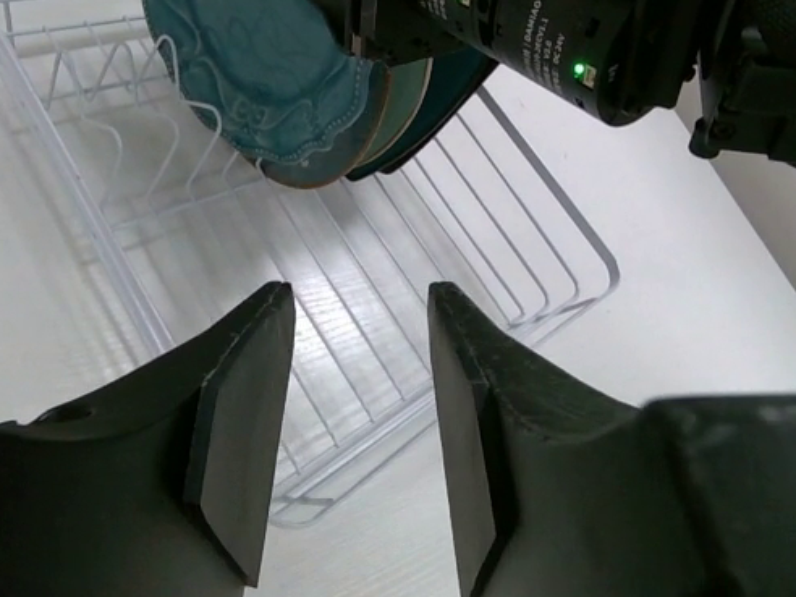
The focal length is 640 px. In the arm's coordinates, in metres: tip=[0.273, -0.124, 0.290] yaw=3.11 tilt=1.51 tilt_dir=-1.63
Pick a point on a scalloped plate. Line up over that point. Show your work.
Scalloped plate: pixel (241, 20)
Spot straight below the gripper: (176, 510)
Gap right in the picture ≈ -0.028 m, ignoring height (the point only appears right of the landing spot because of the viewpoint)
Gap up in the picture ≈ 0.251 m
Picture right, in the arm's axes = (cos(yaw), sin(yaw)) = (cos(3.11), sin(3.11)) = (-1.000, 0.032)
Picture up, in the arm's axes = (-sin(yaw), cos(yaw)) = (-0.032, -1.000)
Move = gap right × picture right + gap up × picture up = -0.028 × (-1.000, 0.032) + 0.251 × (-0.032, -1.000) = (0.020, -0.252) m
Target = tip + move = (0.273, -0.124) + (0.020, -0.252) = (0.293, -0.376) m
Distance to move = √(0.020² + (-0.252)²) = 0.253 m
Already lined up (within 0.02 m)? 0.253 ≥ 0.02, so no
